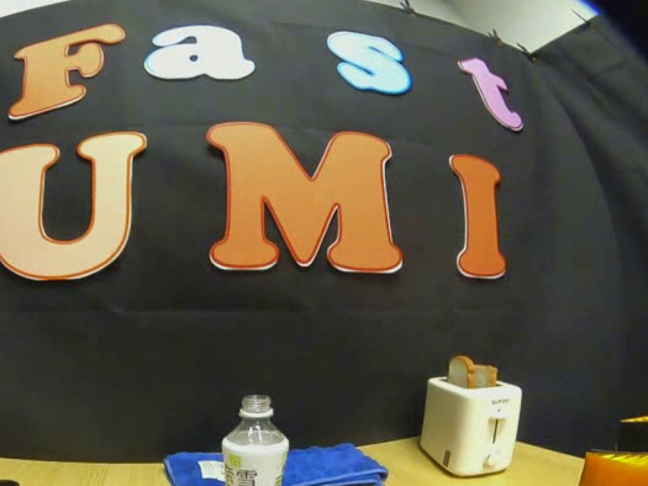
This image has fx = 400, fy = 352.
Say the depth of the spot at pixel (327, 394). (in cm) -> 64.8
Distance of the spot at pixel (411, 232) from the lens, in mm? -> 752
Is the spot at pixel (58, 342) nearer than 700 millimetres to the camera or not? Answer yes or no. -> yes
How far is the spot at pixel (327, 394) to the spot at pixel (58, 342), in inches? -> 18.5
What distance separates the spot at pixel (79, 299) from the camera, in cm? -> 51.7
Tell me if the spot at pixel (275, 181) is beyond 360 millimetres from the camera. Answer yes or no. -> yes
